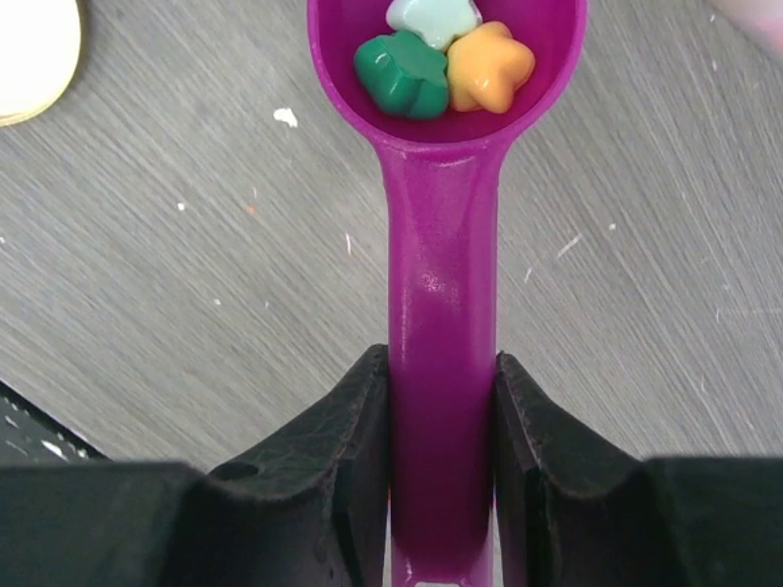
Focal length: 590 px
What's the minimum gripper opening that fits around the orange star candy at [488, 58]? No need to be exact.
Edge to edge, the orange star candy at [488, 58] spans 0.02 m.
Where along the depth axis is the purple scoop at [440, 154], counting from the camera? No need to be exact.
From the viewpoint of this photo, the purple scoop at [440, 154] is 0.11 m away.
Could you estimate how far the orange star candy at [488, 58] is from the camera? No need to be exact.
The range from the camera to the orange star candy at [488, 58] is 0.12 m.
